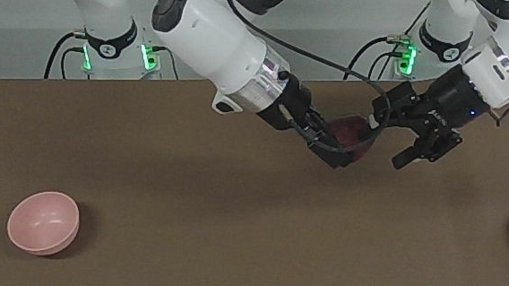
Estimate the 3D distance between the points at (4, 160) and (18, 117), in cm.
11.7
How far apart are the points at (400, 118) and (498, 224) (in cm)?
40.6
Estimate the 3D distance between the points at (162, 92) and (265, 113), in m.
0.534
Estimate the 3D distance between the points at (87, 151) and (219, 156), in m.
0.268
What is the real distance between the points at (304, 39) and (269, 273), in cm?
119.9
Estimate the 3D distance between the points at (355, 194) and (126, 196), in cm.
43.8
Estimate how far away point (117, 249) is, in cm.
98.3
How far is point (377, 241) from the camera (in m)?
0.999
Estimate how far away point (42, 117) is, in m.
1.169
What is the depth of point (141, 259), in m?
0.971
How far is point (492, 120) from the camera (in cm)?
117.1
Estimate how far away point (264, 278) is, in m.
0.953
